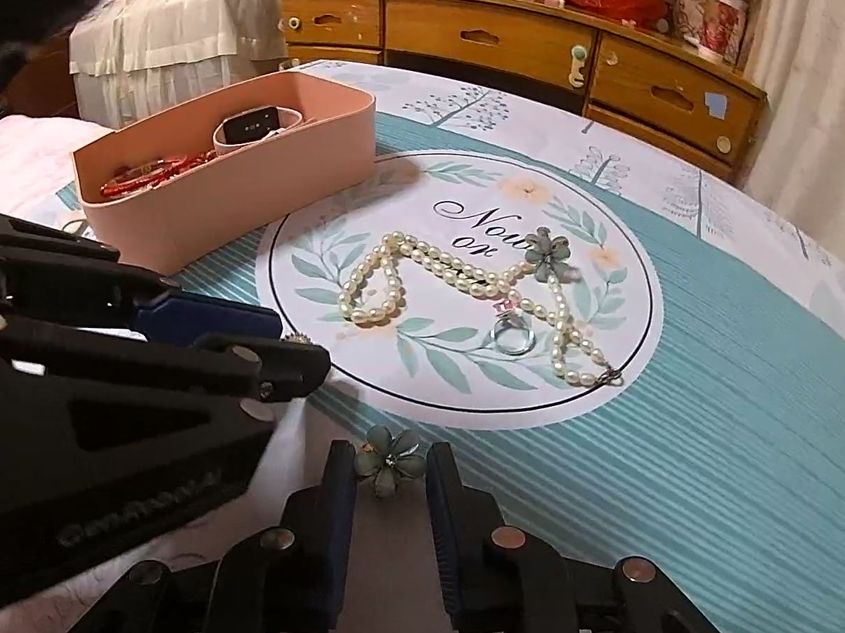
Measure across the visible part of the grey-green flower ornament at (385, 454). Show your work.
Actual span ≈ 1.9 cm
Opposite edges: (370, 429), (402, 480)
Span in pixels = √((402 - 370)² + (480 - 429)²) = 60 px
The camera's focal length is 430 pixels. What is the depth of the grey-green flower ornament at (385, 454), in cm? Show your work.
Depth = focal length · actual span / span in pixels = 430 · 1.9 / 60 = 13.6 cm
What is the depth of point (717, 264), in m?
0.204
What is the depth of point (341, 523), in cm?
8.2
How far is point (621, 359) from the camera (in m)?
0.161
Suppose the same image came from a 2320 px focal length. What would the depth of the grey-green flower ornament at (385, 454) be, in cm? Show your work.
Depth = focal length · actual span / span in pixels = 2320 · 1.9 / 60 = 73.5 cm
